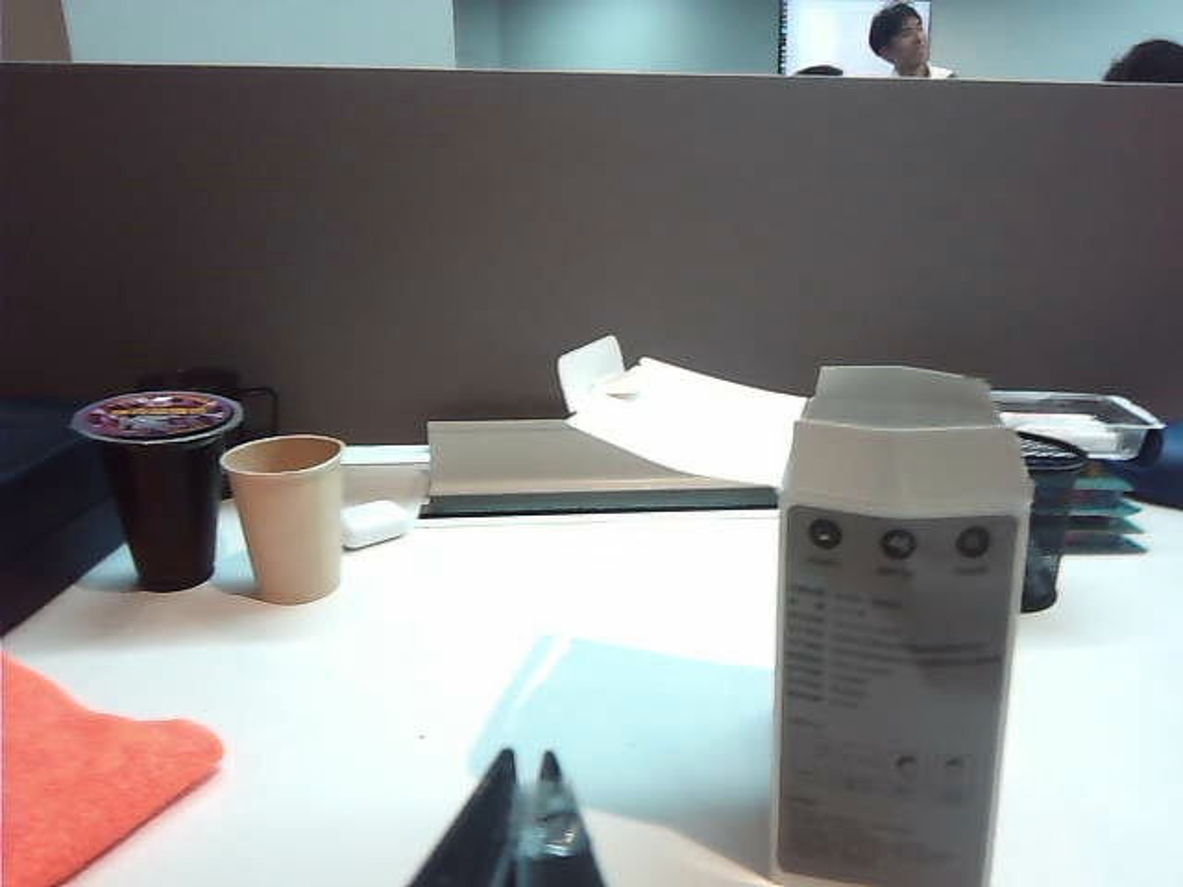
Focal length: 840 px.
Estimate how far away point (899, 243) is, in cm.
75.9
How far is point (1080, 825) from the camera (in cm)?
36.1
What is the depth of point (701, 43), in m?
3.23
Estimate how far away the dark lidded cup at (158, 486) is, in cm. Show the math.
Physical span ~ 13.2 cm
Endpoints: (158, 392), (158, 592)
Apparent span = 592 - 392 = 200 px
Distance from the camera = focal length * physical span / apparent span = 840 * 13.2 / 200 = 55.4 cm
